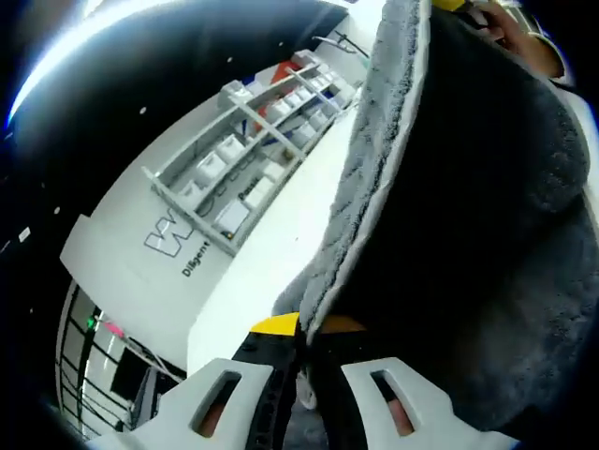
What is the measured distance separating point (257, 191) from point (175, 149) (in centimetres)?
144.6

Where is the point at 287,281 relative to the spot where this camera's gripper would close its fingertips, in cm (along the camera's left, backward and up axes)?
(2.3, -20.0, -4.6)

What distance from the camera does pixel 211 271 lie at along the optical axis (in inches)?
91.00

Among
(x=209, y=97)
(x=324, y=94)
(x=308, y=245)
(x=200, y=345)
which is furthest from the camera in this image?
(x=324, y=94)

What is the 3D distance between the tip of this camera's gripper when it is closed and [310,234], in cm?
25.9

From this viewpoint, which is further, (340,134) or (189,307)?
(189,307)

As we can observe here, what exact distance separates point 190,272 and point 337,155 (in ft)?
7.631

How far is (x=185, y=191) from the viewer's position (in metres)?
1.905

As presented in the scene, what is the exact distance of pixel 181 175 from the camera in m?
2.269

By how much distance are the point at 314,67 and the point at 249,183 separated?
338.1 cm

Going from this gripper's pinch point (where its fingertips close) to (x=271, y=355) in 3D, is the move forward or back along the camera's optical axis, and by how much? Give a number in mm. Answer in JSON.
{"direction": "back", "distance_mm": 57}

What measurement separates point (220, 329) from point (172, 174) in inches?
89.54

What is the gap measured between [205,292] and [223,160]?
1643 mm

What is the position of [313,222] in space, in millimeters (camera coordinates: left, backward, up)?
(-21, -407, 3)

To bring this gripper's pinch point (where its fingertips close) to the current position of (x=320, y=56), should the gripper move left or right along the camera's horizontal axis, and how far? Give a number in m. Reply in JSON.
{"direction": "right", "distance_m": 0.521}

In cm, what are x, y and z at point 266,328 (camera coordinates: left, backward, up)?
(1.9, -9.0, -5.3)

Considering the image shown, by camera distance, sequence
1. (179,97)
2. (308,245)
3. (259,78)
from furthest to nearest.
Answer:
(259,78), (179,97), (308,245)

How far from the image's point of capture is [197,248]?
89.59 inches

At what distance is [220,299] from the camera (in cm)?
59.7

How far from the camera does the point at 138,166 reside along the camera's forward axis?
197.4 centimetres

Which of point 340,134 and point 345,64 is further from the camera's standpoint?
point 345,64

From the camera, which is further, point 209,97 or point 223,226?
point 209,97

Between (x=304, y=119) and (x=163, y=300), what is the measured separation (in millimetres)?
4025

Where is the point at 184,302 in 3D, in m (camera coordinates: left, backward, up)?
(1.477, -2.030, -0.977)

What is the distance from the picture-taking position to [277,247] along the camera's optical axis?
0.484m

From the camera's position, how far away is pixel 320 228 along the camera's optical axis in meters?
0.364

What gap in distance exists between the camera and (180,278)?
2074 millimetres
